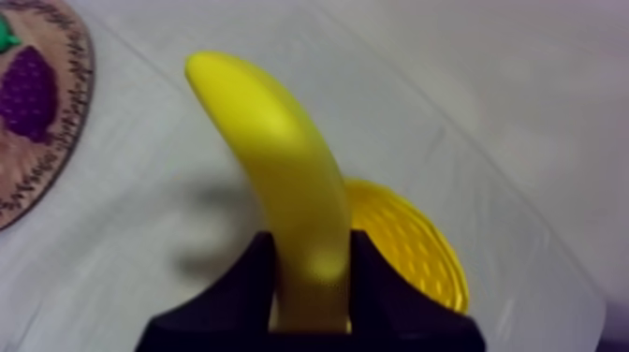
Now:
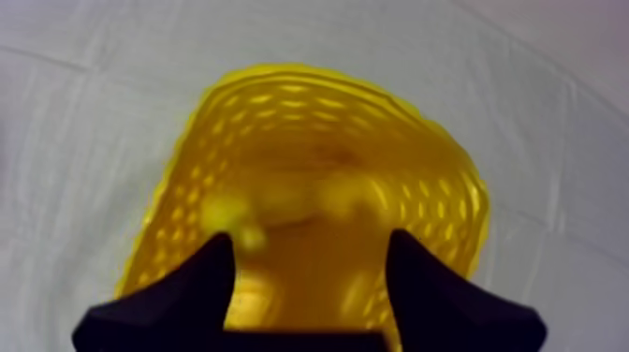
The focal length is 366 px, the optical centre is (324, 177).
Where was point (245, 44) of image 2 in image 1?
[326, 128]
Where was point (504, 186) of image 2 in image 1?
[474, 291]
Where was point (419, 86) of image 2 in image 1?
[438, 202]
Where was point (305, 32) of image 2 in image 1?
[371, 134]
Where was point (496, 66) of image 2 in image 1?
[497, 200]
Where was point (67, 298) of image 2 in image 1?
[110, 277]
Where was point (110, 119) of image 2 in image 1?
[201, 145]
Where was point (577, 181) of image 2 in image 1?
[530, 301]
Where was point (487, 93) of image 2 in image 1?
[483, 219]
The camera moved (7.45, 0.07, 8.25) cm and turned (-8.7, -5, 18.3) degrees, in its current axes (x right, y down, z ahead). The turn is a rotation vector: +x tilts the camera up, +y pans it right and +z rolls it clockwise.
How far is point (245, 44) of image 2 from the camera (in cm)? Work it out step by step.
Same point in image 1: (326, 128)
Lens distortion: too large to triangulate
Estimated depth ≈ 28.5 cm
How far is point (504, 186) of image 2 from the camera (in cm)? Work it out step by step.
Same point in image 1: (474, 291)
Lens distortion: too large to triangulate
Estimated depth ≈ 31.3 cm
